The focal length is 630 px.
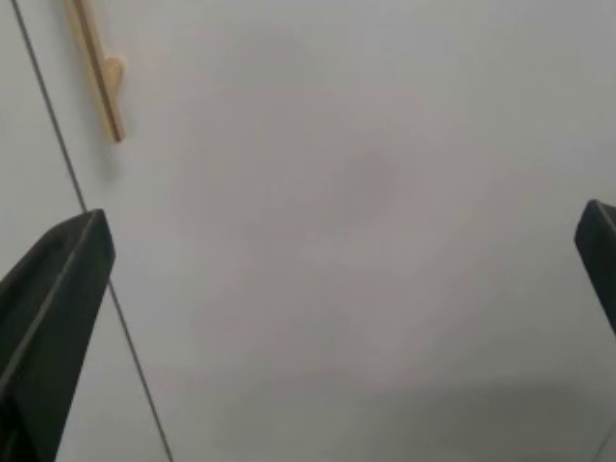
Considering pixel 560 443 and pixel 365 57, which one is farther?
pixel 560 443

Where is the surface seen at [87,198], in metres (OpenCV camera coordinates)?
(-0.126, -0.018, 0.356)

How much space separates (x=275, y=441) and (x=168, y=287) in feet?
0.723

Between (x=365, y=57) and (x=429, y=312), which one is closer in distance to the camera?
(x=365, y=57)

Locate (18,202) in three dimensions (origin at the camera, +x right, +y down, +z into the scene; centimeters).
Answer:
(-16.6, -1.6, 35.6)

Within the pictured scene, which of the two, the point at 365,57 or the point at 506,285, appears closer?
the point at 365,57

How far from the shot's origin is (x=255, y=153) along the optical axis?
339mm

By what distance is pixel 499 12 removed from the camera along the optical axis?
28.8cm

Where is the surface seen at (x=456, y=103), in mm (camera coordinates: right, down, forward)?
(74, -64, 321)

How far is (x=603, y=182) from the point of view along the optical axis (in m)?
0.358

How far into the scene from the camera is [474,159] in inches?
13.57

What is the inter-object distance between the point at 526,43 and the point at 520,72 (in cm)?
1.5

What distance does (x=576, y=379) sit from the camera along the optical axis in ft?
1.625

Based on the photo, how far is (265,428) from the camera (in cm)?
54.0

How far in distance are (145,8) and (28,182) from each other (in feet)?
0.419

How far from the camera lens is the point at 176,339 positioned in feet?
1.472

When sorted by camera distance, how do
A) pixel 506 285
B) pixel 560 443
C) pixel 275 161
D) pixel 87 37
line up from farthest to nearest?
pixel 560 443
pixel 506 285
pixel 275 161
pixel 87 37

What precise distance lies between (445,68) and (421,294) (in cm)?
16.6

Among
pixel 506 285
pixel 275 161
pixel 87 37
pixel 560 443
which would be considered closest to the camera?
pixel 87 37

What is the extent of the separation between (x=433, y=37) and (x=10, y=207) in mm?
251

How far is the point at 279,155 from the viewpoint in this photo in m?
0.340

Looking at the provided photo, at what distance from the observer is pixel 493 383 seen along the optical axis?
0.496 m

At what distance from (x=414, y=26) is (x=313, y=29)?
0.151ft
